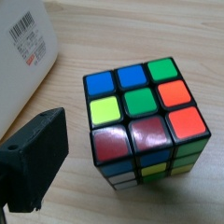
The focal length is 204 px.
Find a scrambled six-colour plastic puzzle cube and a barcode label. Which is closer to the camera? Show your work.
Scrambled six-colour plastic puzzle cube: at (146, 121), depth ≈ 9.9 cm
Barcode label: at (27, 39), depth ≈ 15.1 cm
Comparison: 9.9 < 15.1
Answer: scrambled six-colour plastic puzzle cube
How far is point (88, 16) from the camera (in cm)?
24.6
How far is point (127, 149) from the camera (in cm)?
9.2
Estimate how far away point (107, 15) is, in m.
0.244
